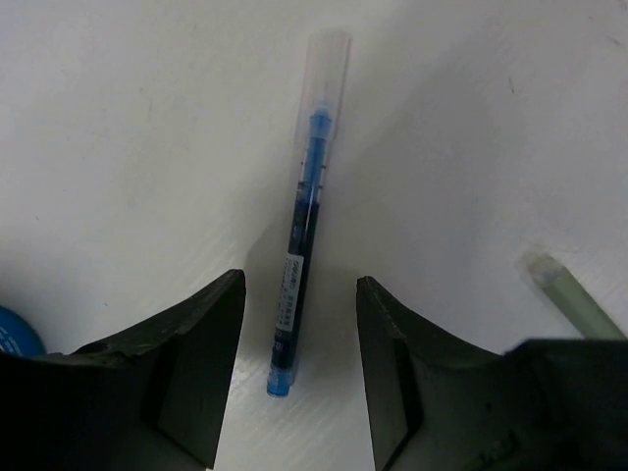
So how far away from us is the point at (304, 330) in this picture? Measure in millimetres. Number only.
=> 156
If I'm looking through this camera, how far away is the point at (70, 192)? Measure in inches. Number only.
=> 6.4
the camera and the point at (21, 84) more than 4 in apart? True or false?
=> true
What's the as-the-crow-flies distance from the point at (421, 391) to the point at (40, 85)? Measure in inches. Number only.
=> 7.4
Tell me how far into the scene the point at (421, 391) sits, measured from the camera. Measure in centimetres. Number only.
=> 6.0
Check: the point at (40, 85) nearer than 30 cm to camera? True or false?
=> true
